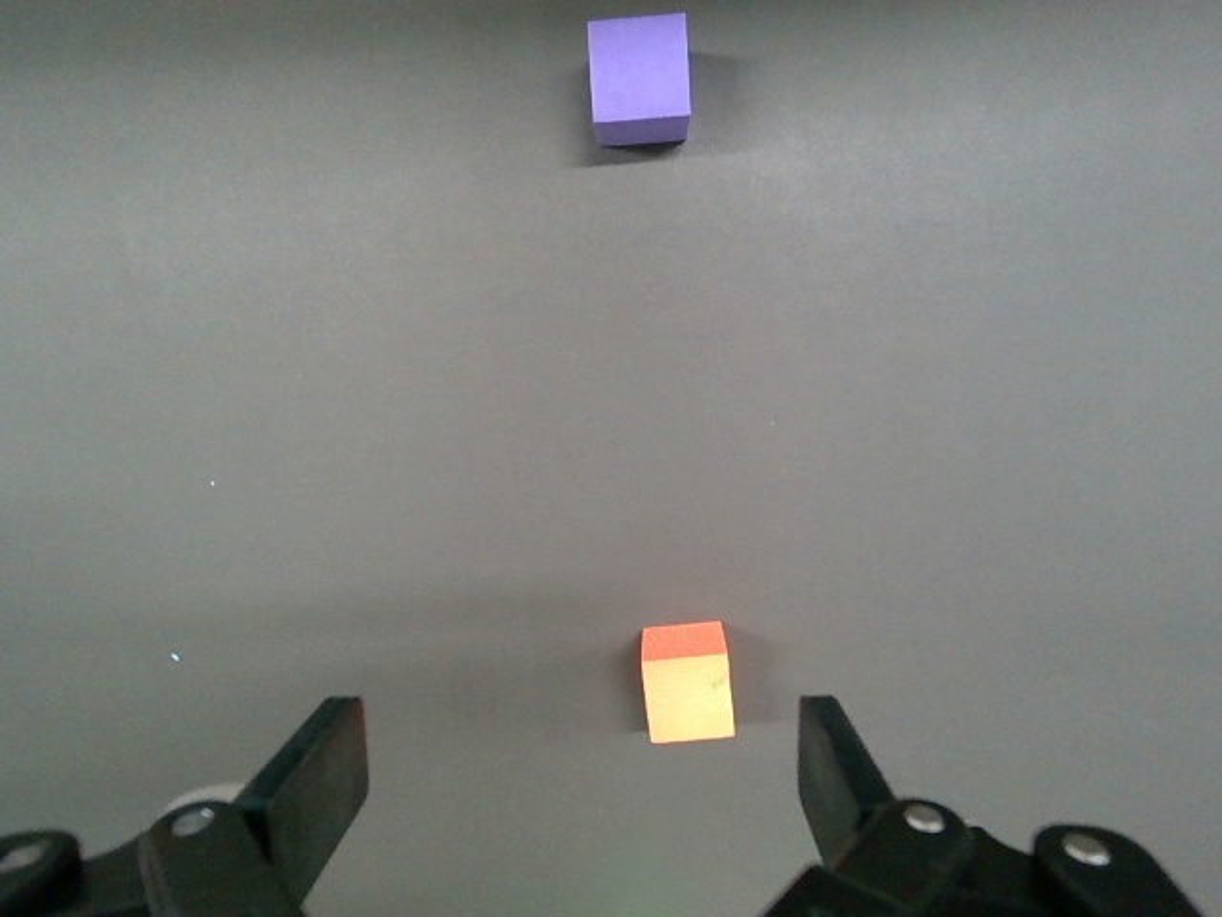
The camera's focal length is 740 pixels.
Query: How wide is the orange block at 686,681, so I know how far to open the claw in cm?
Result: Close to 6.3 cm.
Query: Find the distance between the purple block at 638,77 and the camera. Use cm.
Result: It's about 45.6 cm away.
